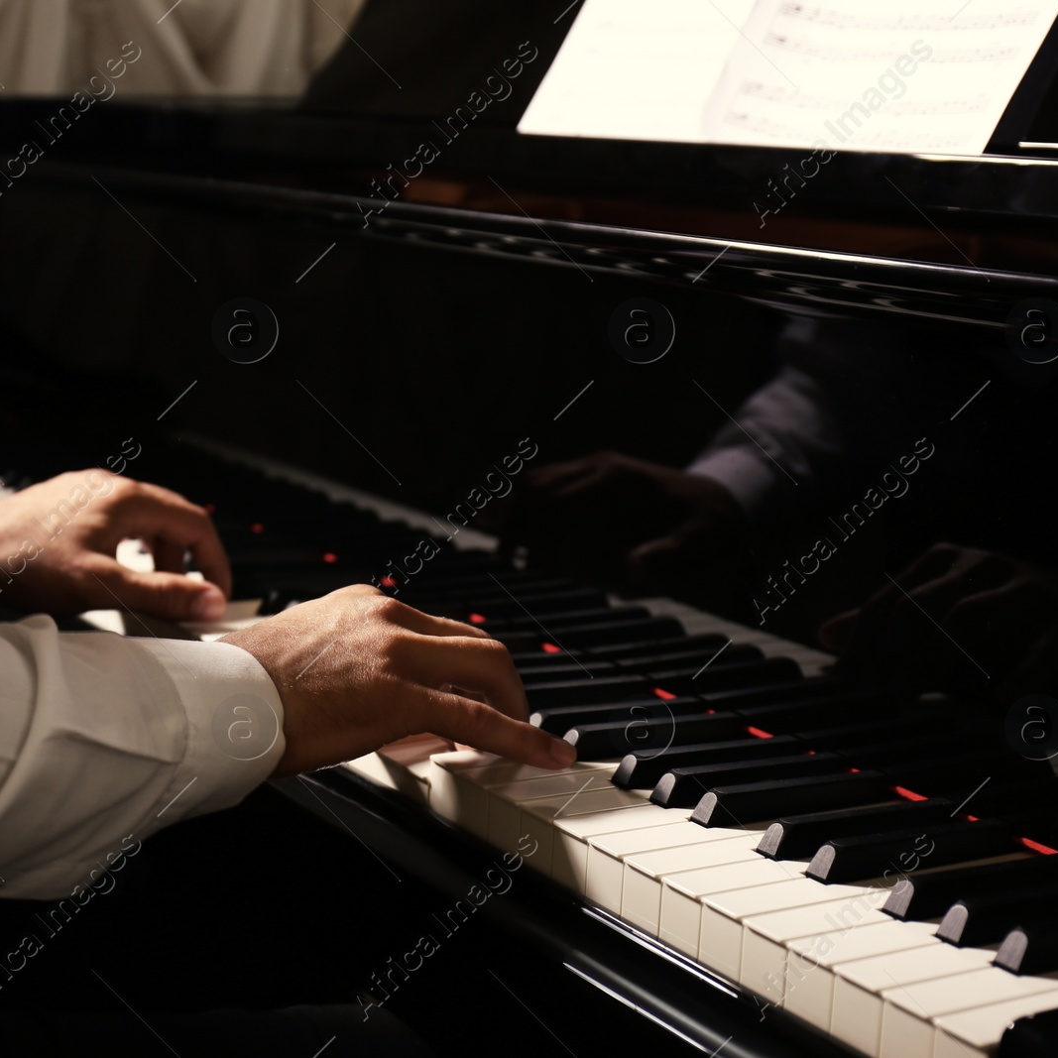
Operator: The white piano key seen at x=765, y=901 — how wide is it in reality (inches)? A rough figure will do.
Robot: 1
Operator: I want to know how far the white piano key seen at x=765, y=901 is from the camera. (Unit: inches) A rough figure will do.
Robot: 19
